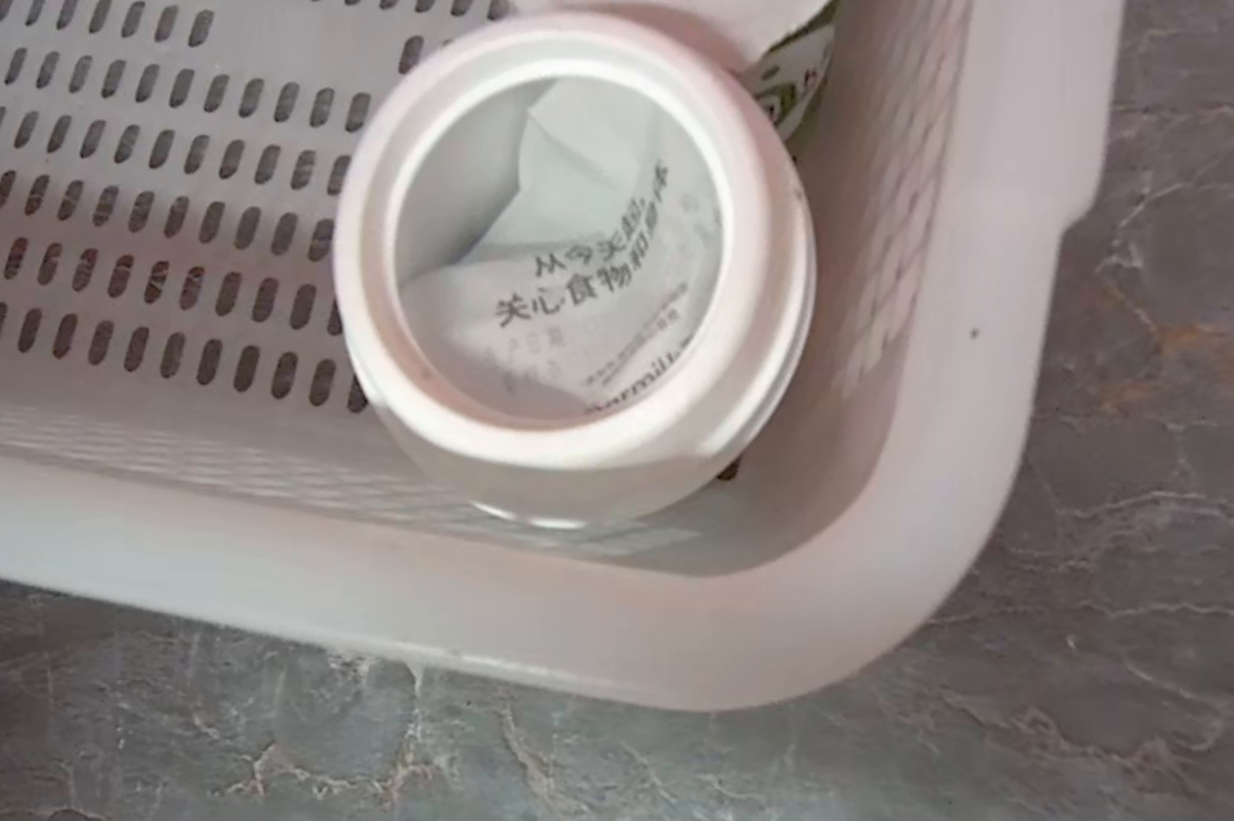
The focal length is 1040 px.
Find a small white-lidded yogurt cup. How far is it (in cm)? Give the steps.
Location: (580, 408)
Edges: (337, 301), (811, 238)
Size in pixels = √((811 − 337)² + (301 − 238)²) = 478 px
True size ≈ 6.8 cm
Depth = focal length × true size / size in pixels = 1040 × 6.8 / 478 = 14.8 cm
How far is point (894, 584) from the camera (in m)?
0.112
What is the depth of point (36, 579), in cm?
12.5
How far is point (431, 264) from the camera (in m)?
0.158
